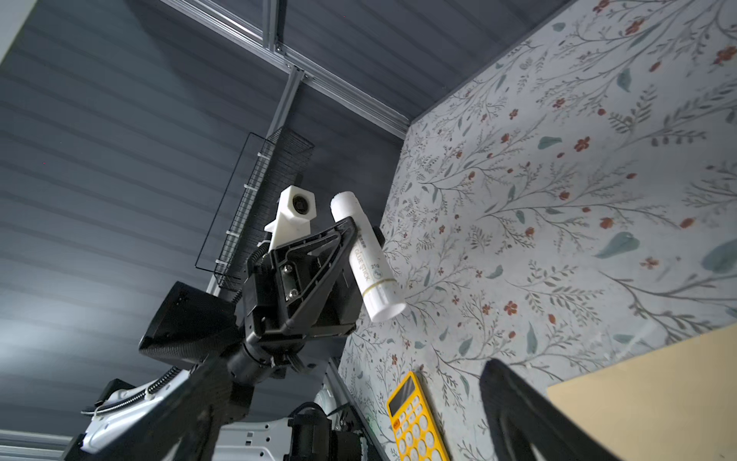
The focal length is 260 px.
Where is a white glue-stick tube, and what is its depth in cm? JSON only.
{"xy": [385, 303], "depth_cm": 15.8}
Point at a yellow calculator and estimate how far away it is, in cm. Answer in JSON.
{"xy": [420, 445], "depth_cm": 35.5}
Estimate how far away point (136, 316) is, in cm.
61.8
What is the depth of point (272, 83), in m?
0.740
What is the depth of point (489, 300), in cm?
34.8
